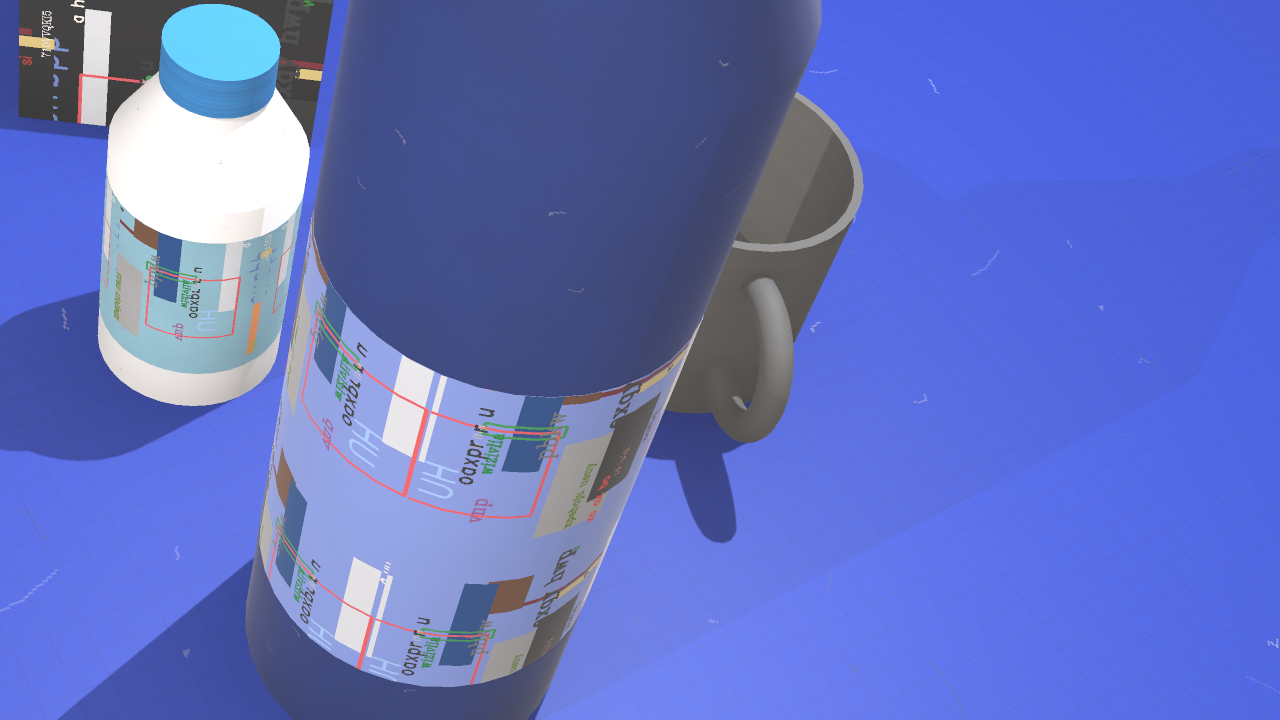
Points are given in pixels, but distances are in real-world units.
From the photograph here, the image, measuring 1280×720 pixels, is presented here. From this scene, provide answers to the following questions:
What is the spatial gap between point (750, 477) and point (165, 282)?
0.191 m

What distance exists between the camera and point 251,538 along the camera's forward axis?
0.520 m

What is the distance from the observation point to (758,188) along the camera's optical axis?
61.8 cm

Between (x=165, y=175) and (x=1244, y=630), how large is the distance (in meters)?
0.362

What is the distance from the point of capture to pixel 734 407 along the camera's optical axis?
564 mm

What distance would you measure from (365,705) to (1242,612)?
0.966 feet

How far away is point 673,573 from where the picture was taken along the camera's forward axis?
54.9 cm

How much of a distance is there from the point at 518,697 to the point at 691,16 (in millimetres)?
226

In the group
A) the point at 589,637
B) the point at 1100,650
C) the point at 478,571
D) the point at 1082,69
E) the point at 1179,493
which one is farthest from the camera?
the point at 1082,69

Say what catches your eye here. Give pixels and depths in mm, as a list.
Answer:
- bottle [201, 213]: 485 mm

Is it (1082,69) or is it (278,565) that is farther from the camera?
(1082,69)

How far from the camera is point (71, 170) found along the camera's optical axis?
1.947 ft

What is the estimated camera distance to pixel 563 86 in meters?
0.315

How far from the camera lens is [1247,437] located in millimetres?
651

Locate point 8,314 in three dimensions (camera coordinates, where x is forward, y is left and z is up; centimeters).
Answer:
(55.0, 18.8, 1.4)

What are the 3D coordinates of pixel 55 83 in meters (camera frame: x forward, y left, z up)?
(0.593, 0.188, 0.089)

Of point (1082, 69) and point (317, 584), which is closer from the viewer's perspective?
point (317, 584)

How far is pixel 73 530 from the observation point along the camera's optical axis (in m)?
0.508
